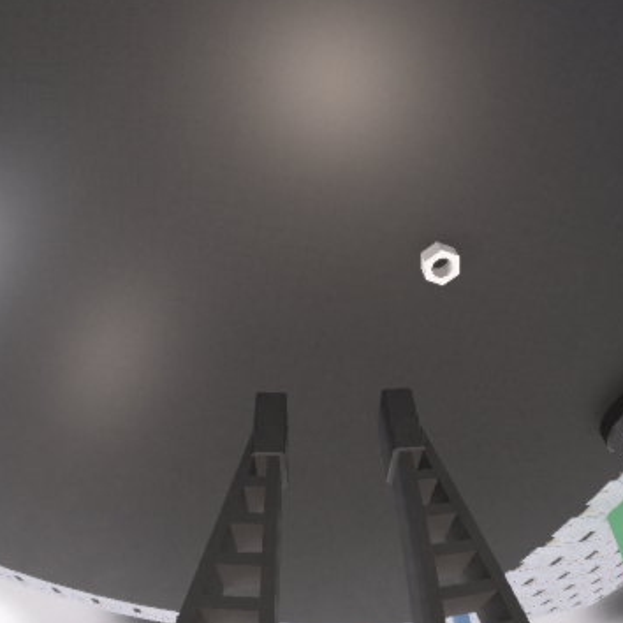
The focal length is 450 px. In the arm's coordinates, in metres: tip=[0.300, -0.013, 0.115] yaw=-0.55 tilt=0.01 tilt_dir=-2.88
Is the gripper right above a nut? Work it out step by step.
Nut: at (444, 270)
Where the gripper would land: (320, 247)
Error right in the image: about 0.069 m
Error up in the image: about -0.013 m
Image right, in the arm's axes = (cos(yaw), sin(yaw)) = (cos(-0.55), sin(-0.55)) = (0.853, -0.523)
Image up, in the arm's axes = (-sin(yaw), cos(yaw)) = (0.523, 0.853)
Move = error right * image right + error up * image up = 0.069 * (0.853, -0.523) + (-0.013) * (0.523, 0.853) = (0.052, -0.047) m
New position = tip + move = (0.300, -0.013) + (0.052, -0.047) = (0.352, -0.060) m
Distance to move = sqrt(0.052^2 + (-0.047)^2) = 0.070 m
Lined up (within 0.02 m)? 0.070 >= 0.02, so no
